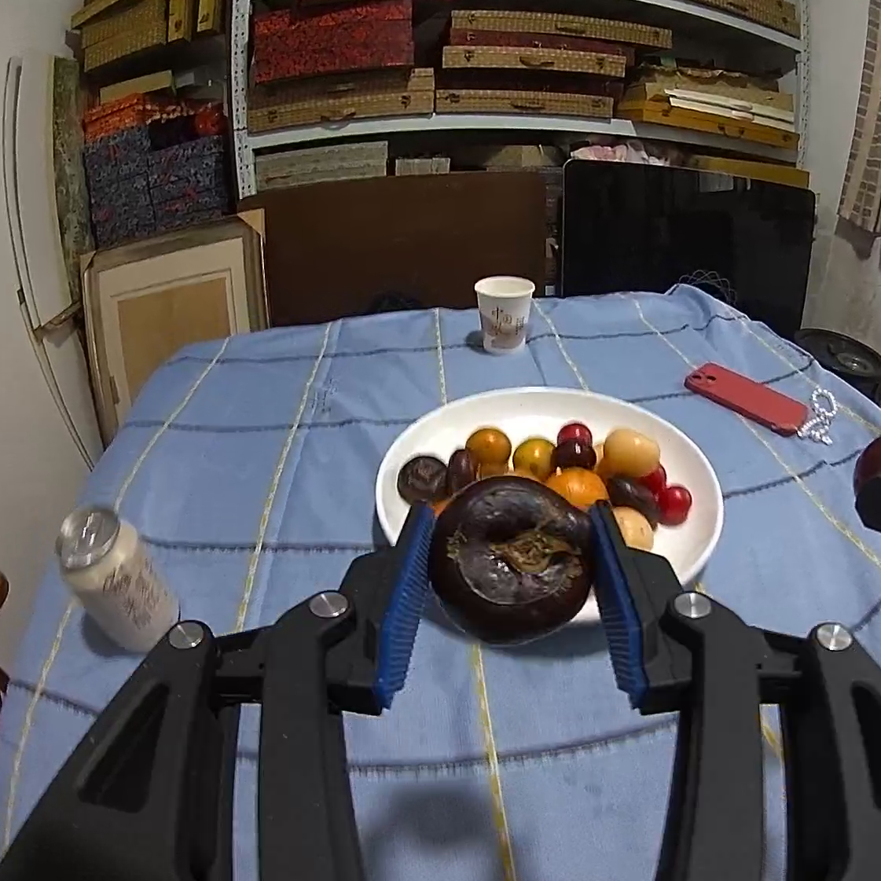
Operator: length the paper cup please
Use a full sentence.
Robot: Judging from the image, the paper cup is about 10 cm long.
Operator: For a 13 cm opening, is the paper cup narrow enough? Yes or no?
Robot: yes
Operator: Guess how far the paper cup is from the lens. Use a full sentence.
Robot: Relative to the camera, the paper cup sits at a depth of 55 cm.
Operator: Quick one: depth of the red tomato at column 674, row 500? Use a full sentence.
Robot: The image puts the red tomato at column 674, row 500 at a depth of 34 cm.
